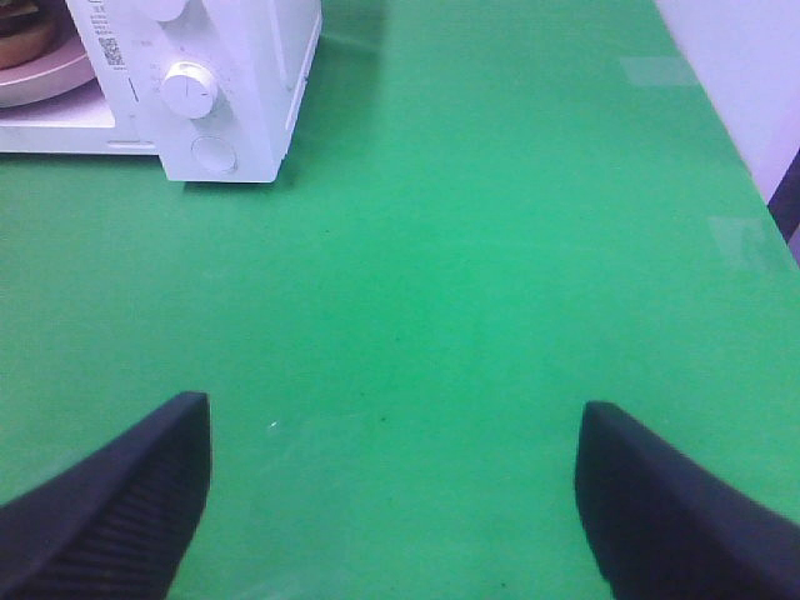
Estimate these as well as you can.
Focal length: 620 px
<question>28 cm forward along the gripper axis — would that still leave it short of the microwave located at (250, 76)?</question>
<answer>yep</answer>
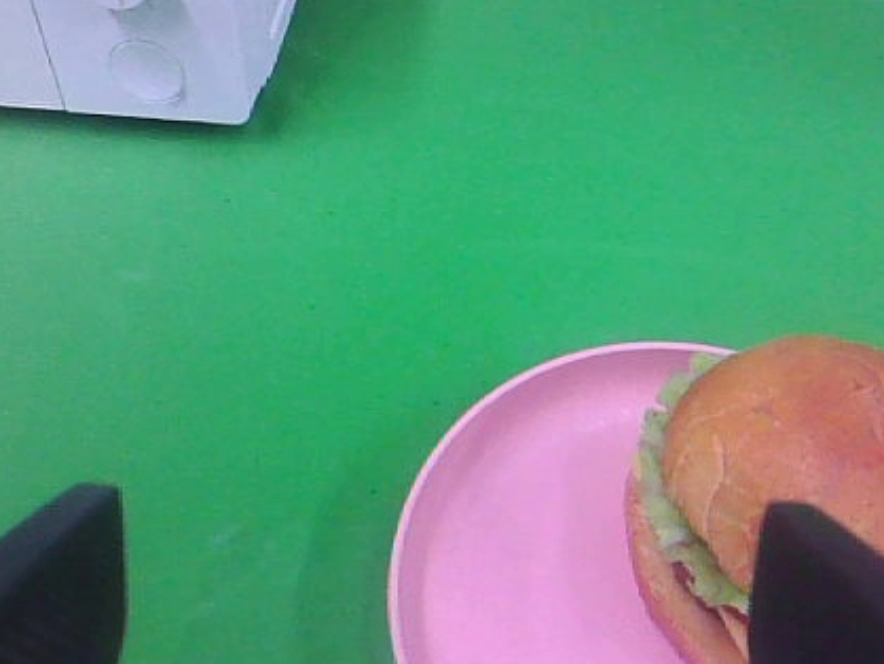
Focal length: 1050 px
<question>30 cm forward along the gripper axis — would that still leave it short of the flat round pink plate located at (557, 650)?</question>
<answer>nope</answer>
